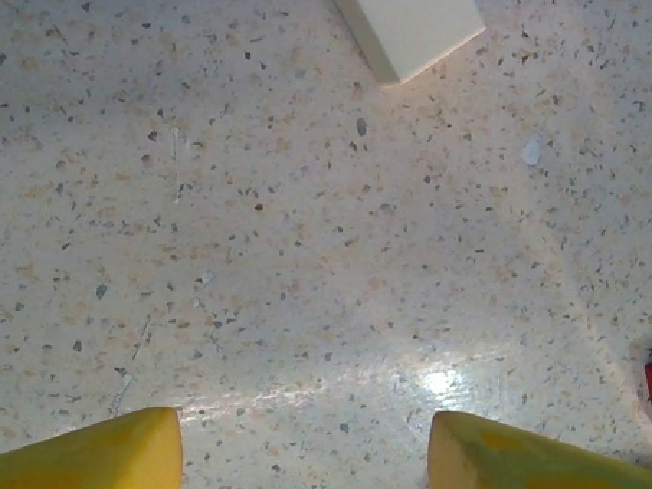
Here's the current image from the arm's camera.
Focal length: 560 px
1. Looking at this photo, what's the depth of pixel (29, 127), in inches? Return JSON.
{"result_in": 6}
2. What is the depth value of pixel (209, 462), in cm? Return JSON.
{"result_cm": 19}
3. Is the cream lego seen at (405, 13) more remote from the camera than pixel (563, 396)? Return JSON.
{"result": false}
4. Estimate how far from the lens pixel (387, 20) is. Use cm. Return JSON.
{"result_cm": 16}
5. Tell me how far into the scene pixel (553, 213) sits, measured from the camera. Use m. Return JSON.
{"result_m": 0.21}
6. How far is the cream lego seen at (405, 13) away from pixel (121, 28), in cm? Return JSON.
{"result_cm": 8}
